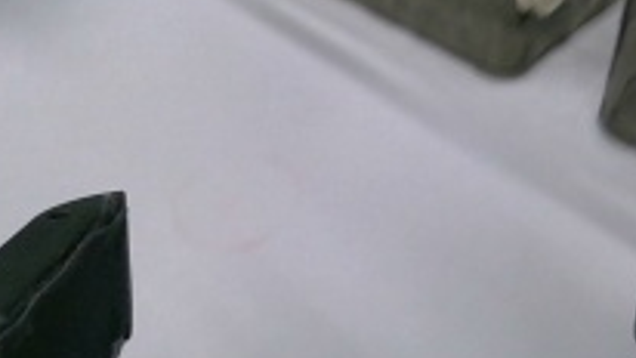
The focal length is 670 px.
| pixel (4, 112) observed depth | 25 cm |
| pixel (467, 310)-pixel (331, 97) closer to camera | pixel (467, 310) |
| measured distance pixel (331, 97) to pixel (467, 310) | 9 cm |
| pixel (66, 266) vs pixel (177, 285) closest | pixel (66, 266) |
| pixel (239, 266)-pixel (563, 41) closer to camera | pixel (239, 266) |
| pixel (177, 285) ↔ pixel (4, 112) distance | 12 cm |
